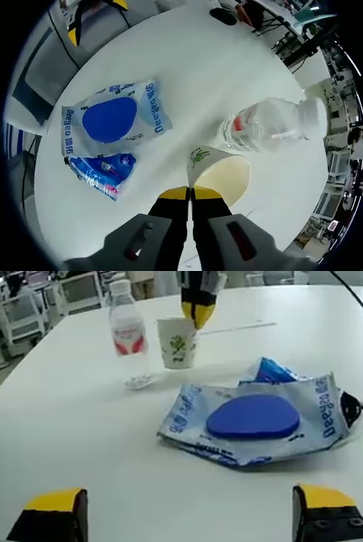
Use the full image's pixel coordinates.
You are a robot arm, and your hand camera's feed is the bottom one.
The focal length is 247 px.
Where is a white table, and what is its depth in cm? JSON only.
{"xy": [196, 501], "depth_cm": 21.7}
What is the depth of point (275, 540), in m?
0.17
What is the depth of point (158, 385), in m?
0.41
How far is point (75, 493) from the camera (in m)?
0.10
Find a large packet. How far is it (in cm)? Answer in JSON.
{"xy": [259, 421], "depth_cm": 27.4}
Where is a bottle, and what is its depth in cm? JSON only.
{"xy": [125, 334], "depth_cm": 36.0}
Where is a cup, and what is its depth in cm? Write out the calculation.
Position in the image: (176, 342)
Endpoints: (160, 344), (194, 342)
Apparent span = √((194 − 160)² + (344 − 342)²) = 34 px
True span ≈ 5.5 cm
Distance from the camera = focal length × true span ÷ apparent span = 247 × 5.5 ÷ 34 = 40.0 cm
